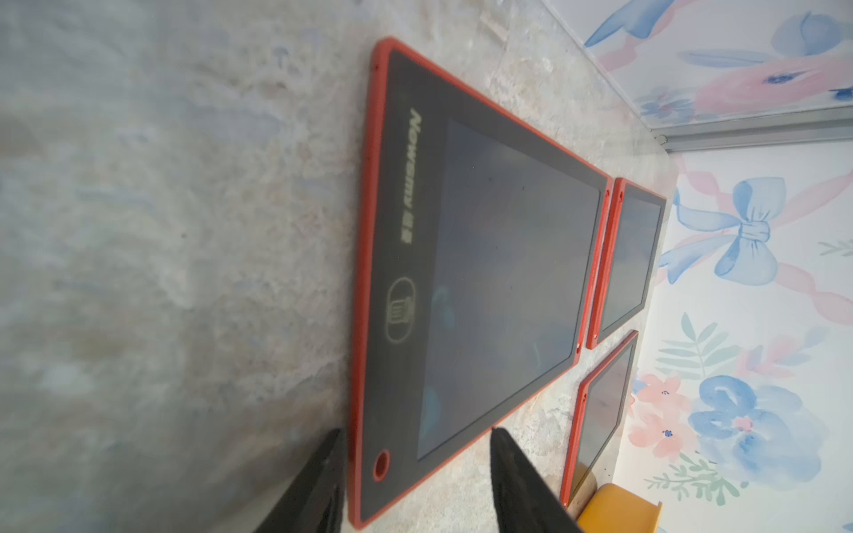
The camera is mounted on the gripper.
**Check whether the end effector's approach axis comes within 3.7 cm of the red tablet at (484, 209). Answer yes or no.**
no

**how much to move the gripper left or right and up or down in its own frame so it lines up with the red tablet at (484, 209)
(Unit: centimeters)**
2.7 cm to the right / 5.3 cm up

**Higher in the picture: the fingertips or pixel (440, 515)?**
the fingertips

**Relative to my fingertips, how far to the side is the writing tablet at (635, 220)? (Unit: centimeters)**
21.9 cm to the right

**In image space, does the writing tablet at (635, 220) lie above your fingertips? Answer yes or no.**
yes

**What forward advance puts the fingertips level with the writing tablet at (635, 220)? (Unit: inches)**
9.1 in

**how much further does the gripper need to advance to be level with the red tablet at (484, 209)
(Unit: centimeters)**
6.1 cm

